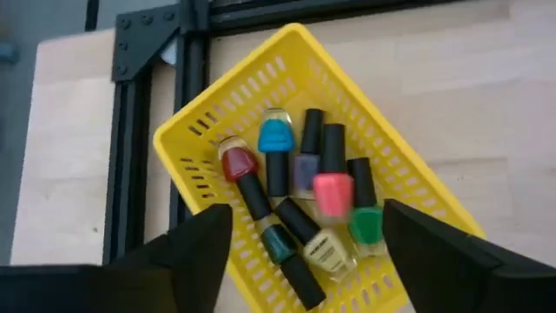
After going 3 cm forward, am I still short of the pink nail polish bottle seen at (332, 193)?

Yes.

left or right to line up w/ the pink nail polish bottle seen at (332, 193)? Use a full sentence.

Horizontally, the pink nail polish bottle seen at (332, 193) is offset from the gripper to the right.

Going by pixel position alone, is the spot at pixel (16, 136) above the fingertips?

Yes.

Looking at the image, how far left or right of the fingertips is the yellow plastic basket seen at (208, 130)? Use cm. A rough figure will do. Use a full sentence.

The lateral offset of the yellow plastic basket seen at (208, 130) from the gripper fingertips is 6 cm to the left.

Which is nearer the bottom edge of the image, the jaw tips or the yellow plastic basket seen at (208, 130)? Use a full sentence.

The jaw tips are nearer the bottom of the image than the yellow plastic basket seen at (208, 130).

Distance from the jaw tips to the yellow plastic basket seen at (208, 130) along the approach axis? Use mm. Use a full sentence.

The approach-axis offset between the TCP and the yellow plastic basket seen at (208, 130) is 87 mm.

